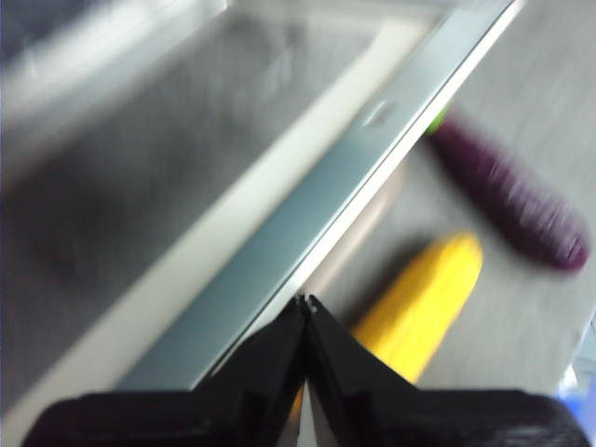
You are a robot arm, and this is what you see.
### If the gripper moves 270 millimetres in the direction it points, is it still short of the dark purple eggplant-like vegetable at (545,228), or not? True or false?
False.

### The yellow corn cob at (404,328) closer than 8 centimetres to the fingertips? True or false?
False.

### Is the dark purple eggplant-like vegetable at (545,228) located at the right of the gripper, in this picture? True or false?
True.

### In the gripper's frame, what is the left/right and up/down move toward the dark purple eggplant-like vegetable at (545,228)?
Right 162 millimetres, then down 33 millimetres.

